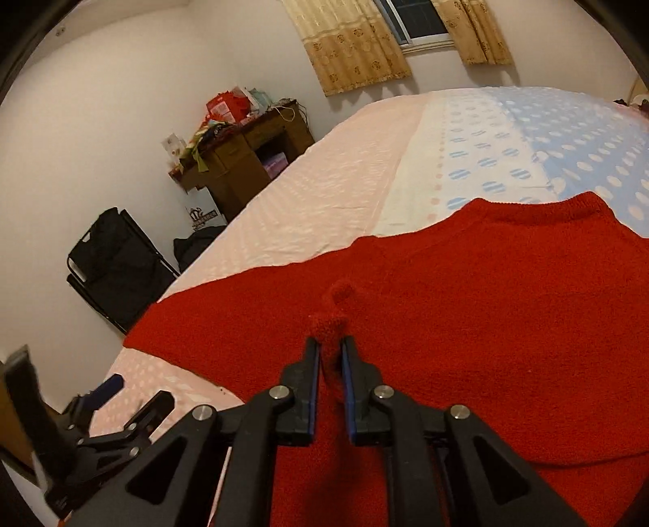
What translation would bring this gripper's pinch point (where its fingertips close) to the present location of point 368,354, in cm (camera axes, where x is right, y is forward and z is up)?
(2.6, 2.8, -1.3)

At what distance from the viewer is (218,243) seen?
435 mm

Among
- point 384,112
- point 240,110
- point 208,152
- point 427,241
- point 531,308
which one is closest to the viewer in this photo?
point 531,308

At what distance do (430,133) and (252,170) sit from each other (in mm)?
1475

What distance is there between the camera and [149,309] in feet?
1.237

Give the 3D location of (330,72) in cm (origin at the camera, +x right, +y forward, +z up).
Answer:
(2.9, 158.7, 176.2)

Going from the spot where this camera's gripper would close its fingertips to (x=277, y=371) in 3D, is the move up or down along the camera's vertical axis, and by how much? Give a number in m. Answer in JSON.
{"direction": "down", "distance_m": 0.034}

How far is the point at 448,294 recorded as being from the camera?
0.543ft

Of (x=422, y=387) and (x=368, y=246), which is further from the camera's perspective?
(x=368, y=246)

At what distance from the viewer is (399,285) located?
192 millimetres

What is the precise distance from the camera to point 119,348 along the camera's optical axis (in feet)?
4.178

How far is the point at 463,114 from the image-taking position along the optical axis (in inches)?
17.79

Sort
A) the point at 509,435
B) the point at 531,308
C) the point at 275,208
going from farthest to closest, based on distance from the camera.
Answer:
the point at 275,208 > the point at 531,308 > the point at 509,435

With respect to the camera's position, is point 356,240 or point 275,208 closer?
point 356,240

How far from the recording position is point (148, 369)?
247 millimetres

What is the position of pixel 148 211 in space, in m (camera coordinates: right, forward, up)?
(-1.354, 1.486, 0.509)

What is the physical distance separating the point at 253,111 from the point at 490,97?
6.898ft

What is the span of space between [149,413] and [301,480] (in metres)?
0.117

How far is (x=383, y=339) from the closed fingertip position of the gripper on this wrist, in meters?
0.049

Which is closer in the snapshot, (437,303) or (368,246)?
(437,303)

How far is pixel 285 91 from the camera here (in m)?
1.910

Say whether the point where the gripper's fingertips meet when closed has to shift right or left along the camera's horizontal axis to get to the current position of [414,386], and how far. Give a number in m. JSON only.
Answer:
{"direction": "right", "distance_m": 0.050}

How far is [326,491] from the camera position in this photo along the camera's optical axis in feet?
0.339

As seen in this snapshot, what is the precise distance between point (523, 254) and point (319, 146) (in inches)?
26.72

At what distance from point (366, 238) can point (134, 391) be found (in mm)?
349

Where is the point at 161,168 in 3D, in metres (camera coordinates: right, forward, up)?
(-1.319, 1.520, 0.881)

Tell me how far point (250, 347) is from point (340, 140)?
0.632 m
